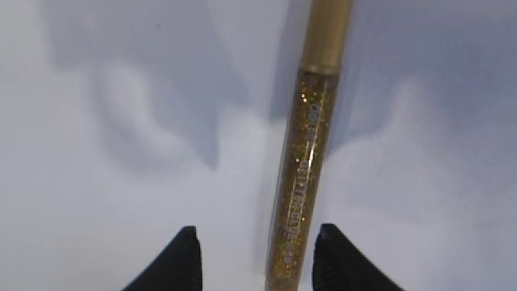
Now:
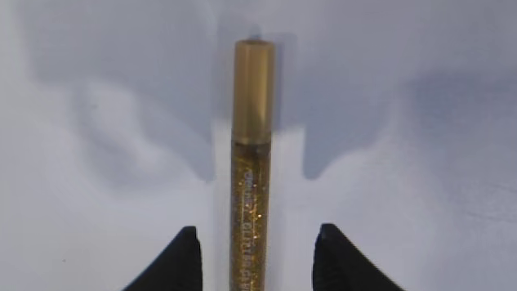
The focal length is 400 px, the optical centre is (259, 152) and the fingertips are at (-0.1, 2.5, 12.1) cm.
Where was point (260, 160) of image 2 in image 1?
[327, 93]
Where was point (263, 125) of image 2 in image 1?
[335, 55]
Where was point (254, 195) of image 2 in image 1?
[316, 131]
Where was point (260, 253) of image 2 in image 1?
[312, 196]
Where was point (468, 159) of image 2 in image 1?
out of view
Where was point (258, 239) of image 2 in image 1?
[312, 180]
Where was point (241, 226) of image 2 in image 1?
[298, 164]
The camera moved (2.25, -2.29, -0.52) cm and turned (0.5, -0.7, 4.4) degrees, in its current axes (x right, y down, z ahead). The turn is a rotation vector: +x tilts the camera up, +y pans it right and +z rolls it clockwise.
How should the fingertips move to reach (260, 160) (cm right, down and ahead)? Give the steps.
In image 1: (327, 93)
Lens distortion: small
Corrected for the turn = (327, 93) rotated by (-0.5, 0.7, -4.4) degrees = (327, 91)
Parallax in y = 91 - 160 = -69 px
Pixels from centre = 91 - 152 = -61 px
Depth = (focal length × move down - pixels from centre × move ahead) / parallax = (400 × (-2.29) - (-61) × (-0.52)) / (-69) = (-916 - 31.72) / (-69) = -947.72 / (-69) = 13.7 cm
Right of the camera = (x - centre x) × depth / focal length = (260 - 259) × 13.7 / 400 = 0.0 cm
Down from the camera = (y - centre y) × depth / focal length = (160 - 152) × 13.7 / 400 = 0.3 cm
Offset = (right, down, depth) - fingertips = (0.0, 0.3, 13.7) - (-0.1, 2.5, 12.1) = (0.1, -2.2, 1.6) cm
Is that point where the fingertips would close? no
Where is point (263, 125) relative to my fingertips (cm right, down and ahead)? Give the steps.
In image 1: (335, 55)
Lens distortion: small
Corrected for the turn = (335, 55) rotated by (-0.5, 0.7, -4.4) degrees = (332, 53)
Parallax in y = 53 - 125 = -72 px
Pixels from centre = 53 - 152 = -99 px
Depth = (focal length × move down - pixels from centre × move ahead) / parallax = (400 × (-2.29) - (-99) × (-0.52)) / (-72) = (-916 - 51.48) / (-72) = -967.48 / (-72) = 13.4 cm
Right of the camera = (x - centre x) × depth / focal length = (263 - 259) × 13.4 / 400 = 0.1 cm
Down from the camera = (y - centre y) × depth / focal length = (125 - 152) × 13.4 / 400 = -0.9 cm
Offset = (right, down, depth) - fingertips = (0.1, -0.9, 13.4) - (-0.1, 2.5, 12.1) = (0.2, -3.4, 1.3) cm
Is that point where the fingertips would close? no
